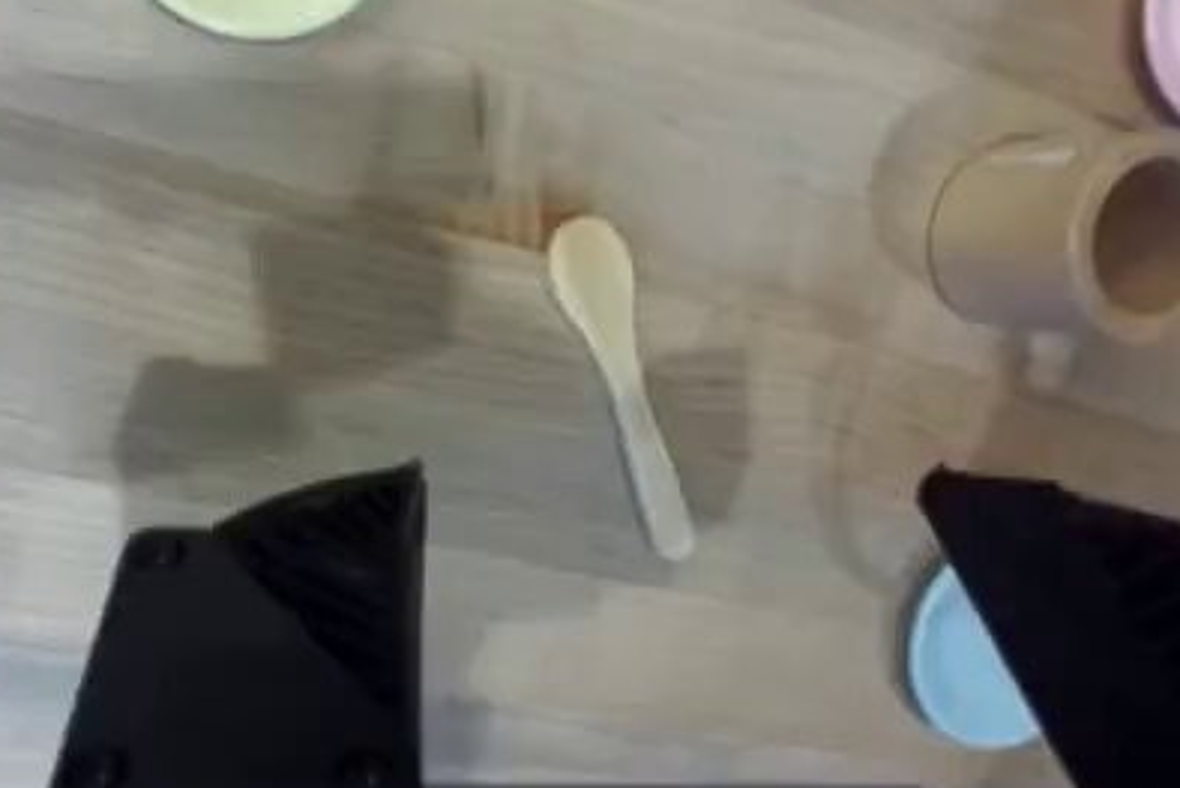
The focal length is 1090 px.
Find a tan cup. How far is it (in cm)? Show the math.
Location: (1082, 226)
Opposite edges: (1074, 331), (1082, 134)
Span in the image = sqrt((1082 - 1074)**2 + (331 - 134)**2) = 197 px
Actual span ~ 5.6 cm
Distance from the camera = focal length * actual span / span in the image = 1090 * 5.6 / 197 = 31.0 cm
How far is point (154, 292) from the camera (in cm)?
29.6
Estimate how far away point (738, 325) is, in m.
0.340
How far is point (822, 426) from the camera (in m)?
0.354
